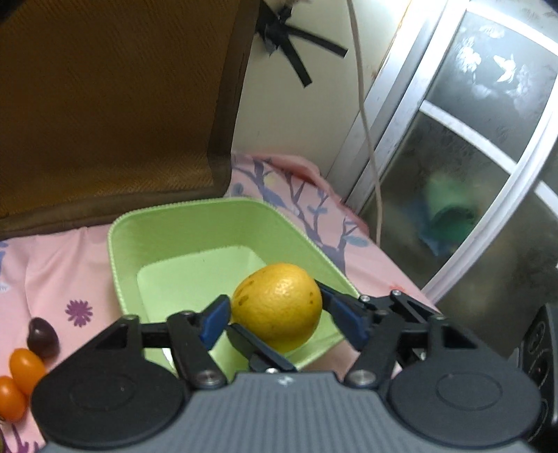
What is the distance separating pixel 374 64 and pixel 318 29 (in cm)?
15.6

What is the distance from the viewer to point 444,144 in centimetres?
39.2

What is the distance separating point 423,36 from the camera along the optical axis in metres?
0.331

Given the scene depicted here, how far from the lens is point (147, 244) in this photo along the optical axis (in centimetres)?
21.1

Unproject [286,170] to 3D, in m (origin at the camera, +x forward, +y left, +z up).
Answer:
(0.439, -0.002, 0.119)

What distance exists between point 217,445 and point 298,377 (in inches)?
1.15

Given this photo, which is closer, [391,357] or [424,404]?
[424,404]

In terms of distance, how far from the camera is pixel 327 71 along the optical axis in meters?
0.366

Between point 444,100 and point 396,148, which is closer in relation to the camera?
point 444,100

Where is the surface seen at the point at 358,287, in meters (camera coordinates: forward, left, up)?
(0.299, -0.088, -0.058)

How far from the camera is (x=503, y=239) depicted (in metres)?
0.301

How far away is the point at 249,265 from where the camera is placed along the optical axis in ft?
0.886

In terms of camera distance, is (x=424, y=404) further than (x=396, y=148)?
No

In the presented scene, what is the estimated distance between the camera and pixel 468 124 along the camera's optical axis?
343 millimetres

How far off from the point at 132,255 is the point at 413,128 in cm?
50.9

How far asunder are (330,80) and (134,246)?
1.293ft

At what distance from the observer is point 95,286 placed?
17.9cm

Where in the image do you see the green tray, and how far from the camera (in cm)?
[195, 223], 24.0 cm

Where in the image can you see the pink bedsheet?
[52,258]
